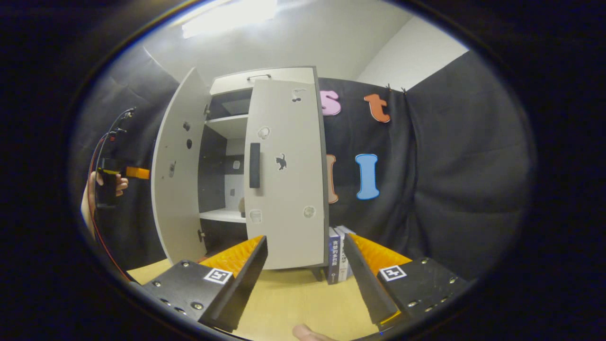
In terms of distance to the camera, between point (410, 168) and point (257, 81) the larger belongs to point (410, 168).
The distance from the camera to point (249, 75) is 0.570 m.
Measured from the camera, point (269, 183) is 0.443 m away.
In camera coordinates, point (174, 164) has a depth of 0.366 m.
